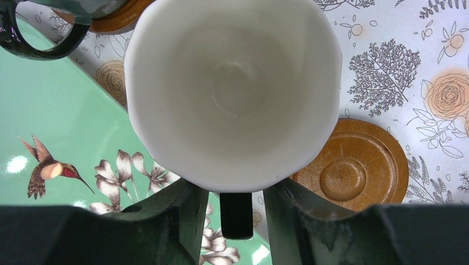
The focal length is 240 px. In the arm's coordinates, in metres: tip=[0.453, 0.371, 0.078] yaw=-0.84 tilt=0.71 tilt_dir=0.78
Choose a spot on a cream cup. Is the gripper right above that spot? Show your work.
Cream cup: at (232, 88)
Spot straight below the gripper: (235, 164)
Offset right in the image ≈ 0.001 m
Offset up in the image ≈ 0.045 m
Image right, in the arm's axes = (cos(yaw), sin(yaw)) = (cos(-0.84), sin(-0.84)) = (0.667, -0.745)
Image up, in the arm's axes = (-sin(yaw), cos(yaw)) = (0.745, 0.667)
Move = offset right × image right + offset up × image up = 0.001 × (0.667, -0.745) + 0.045 × (0.745, 0.667) = (0.034, 0.029) m
Goal = tip + move = (0.453, 0.371) + (0.034, 0.029) = (0.487, 0.400) m
Distance to move = √(0.034² + 0.029²) = 0.045 m
Lined up (within 0.02 m)? 0.045 ≥ 0.02, so no
